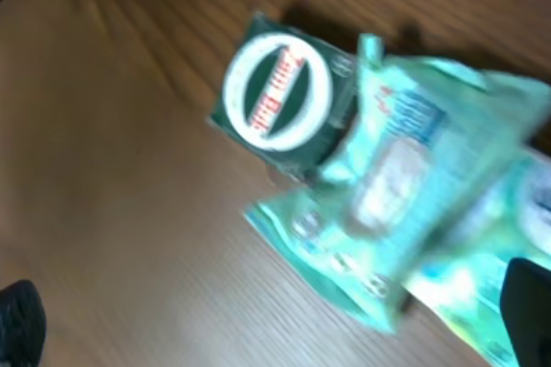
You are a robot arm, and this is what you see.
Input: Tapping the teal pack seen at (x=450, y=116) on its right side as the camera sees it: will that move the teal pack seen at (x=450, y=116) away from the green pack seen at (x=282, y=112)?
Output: no
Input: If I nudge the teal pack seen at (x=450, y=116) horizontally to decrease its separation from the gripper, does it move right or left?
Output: left
